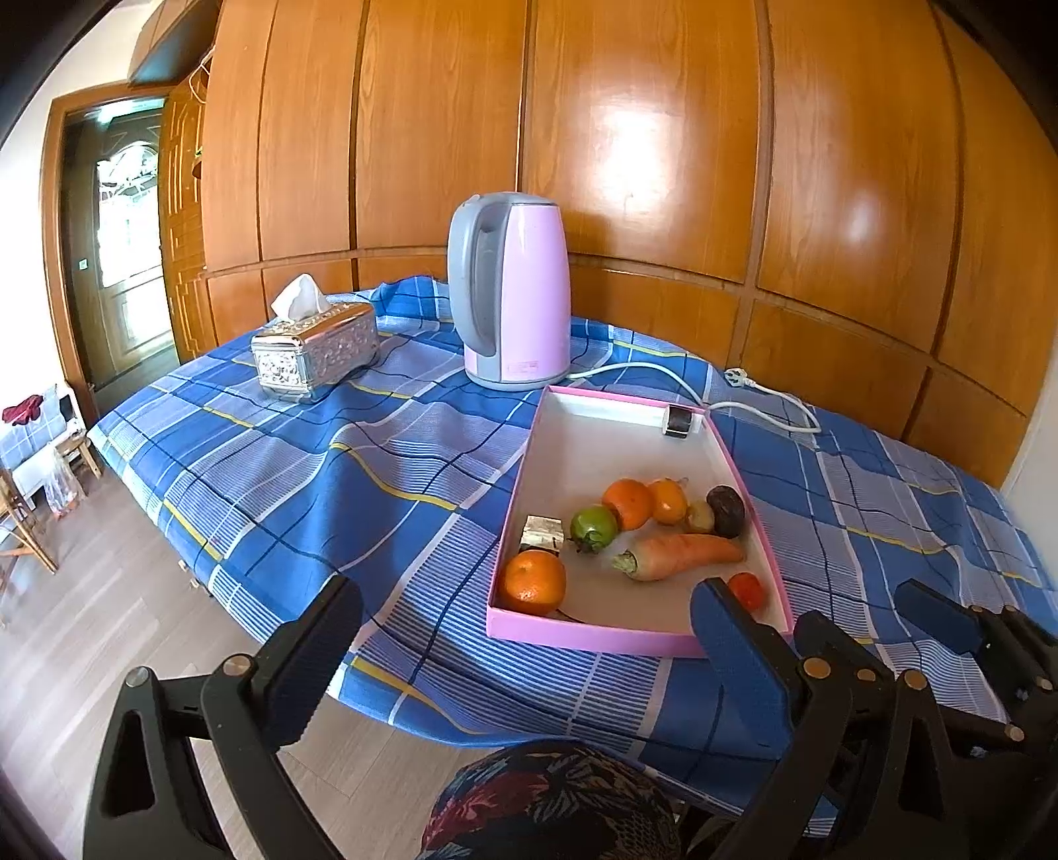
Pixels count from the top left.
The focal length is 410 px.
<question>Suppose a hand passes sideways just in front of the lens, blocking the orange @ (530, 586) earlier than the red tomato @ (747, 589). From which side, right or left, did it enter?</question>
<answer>left</answer>
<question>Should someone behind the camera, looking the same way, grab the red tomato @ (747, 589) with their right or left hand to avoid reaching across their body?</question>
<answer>right</answer>
